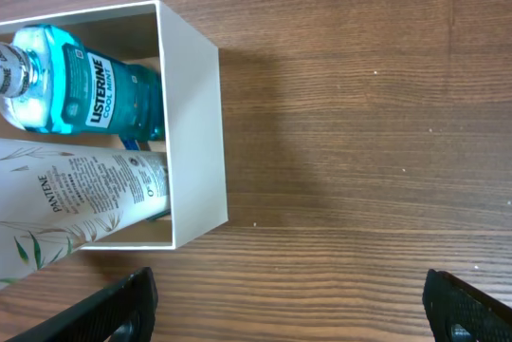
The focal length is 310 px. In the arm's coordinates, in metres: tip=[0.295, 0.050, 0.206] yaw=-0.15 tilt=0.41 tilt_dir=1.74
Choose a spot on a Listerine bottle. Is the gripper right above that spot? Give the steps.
Listerine bottle: at (71, 91)
Where the gripper would land: (328, 197)
Error right in the image ≈ -0.178 m
Error up in the image ≈ 0.086 m
Image right, in the arm's axes = (cos(yaw), sin(yaw)) = (cos(-0.15), sin(-0.15)) = (0.989, -0.149)
Image up, in the arm's axes = (-sin(yaw), cos(yaw)) = (0.149, 0.989)
Move = error right × image right + error up × image up = -0.178 × (0.989, -0.149) + 0.086 × (0.149, 0.989) = (-0.163, 0.112) m
Goal = tip + move = (0.295, 0.050) + (-0.163, 0.112) = (0.132, 0.162) m
Length of the move = √((-0.163)² + 0.112²) = 0.198 m
Lined up (within 0.02 m)? 0.198 ≥ 0.02, so no
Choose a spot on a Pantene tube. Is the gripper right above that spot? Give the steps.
Pantene tube: at (78, 191)
Where the gripper would land: (328, 197)
Error right in the image ≈ -0.136 m
Error up in the image ≈ 0.020 m
Image right, in the arm's axes = (cos(yaw), sin(yaw)) = (cos(-0.15), sin(-0.15)) = (0.989, -0.149)
Image up, in the arm's axes = (-sin(yaw), cos(yaw)) = (0.149, 0.989)
Move = error right × image right + error up × image up = -0.136 × (0.989, -0.149) + 0.020 × (0.149, 0.989) = (-0.132, 0.040) m
Goal = tip + move = (0.295, 0.050) + (-0.132, 0.040) = (0.163, 0.090) m
Length of the move = √((-0.132)² + 0.040²) = 0.138 m
Lined up (within 0.02 m)? 0.138 ≥ 0.02, so no
